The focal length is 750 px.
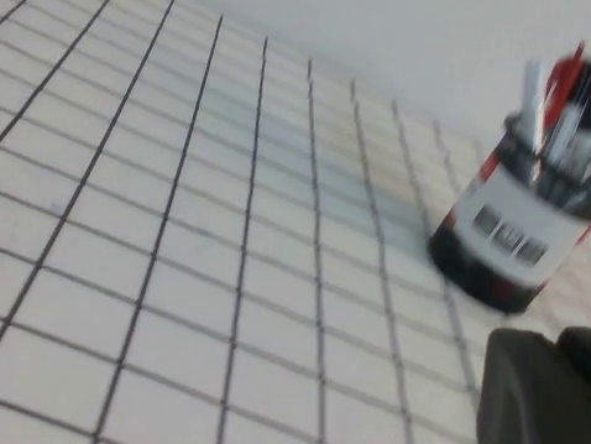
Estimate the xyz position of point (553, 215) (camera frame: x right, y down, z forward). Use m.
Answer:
(0.162, -0.004, 0.483)

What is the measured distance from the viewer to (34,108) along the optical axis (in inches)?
17.46

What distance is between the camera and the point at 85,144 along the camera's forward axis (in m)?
0.438

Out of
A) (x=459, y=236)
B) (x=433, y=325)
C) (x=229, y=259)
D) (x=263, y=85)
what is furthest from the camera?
(x=263, y=85)

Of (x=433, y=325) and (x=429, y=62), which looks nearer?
(x=433, y=325)

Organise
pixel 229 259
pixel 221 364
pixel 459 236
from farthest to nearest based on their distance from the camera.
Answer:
pixel 459 236 > pixel 229 259 > pixel 221 364

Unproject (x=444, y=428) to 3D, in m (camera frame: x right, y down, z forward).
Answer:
(0.075, 0.104, 0.384)

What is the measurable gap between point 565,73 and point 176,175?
272 mm

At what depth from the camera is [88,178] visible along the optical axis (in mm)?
410

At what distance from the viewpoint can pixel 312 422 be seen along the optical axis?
1.113 feet

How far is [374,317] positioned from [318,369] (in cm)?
7.3

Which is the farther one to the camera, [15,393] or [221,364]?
[221,364]

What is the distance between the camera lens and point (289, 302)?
0.405 metres

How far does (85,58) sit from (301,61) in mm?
275

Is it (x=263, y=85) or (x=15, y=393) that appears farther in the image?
(x=263, y=85)

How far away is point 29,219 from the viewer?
358mm

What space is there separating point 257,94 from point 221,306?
0.291 m

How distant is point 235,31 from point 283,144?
0.693 ft

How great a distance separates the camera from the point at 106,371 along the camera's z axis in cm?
30.4

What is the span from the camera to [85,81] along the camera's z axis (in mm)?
504

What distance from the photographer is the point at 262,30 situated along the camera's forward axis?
76.2 centimetres

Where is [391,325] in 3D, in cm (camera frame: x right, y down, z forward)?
(5.5, 6.0, 43.6)

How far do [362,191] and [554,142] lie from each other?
136mm
